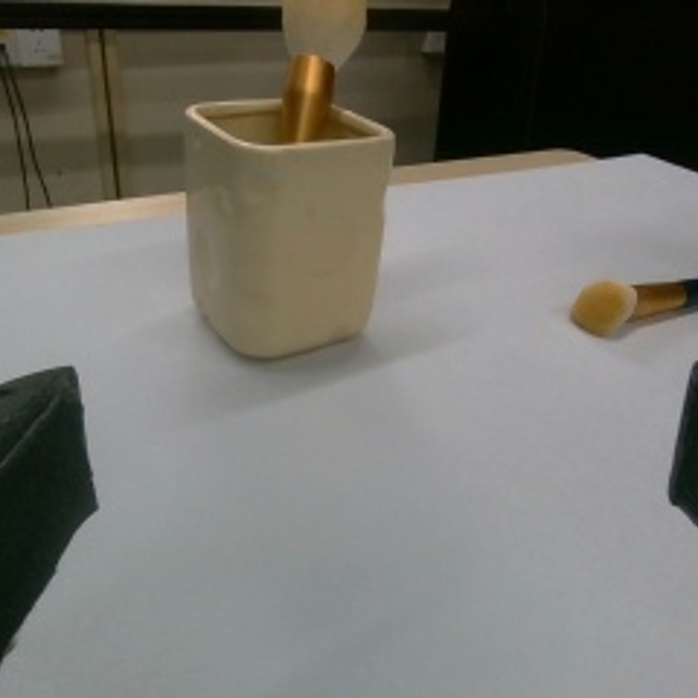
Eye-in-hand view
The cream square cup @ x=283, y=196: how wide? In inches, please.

3.7 inches or so.

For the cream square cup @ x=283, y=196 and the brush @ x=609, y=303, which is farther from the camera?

The brush lies farther out.

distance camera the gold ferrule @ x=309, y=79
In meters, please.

It's roughly 0.307 meters from the lens.

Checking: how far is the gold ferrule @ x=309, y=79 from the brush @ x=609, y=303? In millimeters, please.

It comes to 206 millimeters.

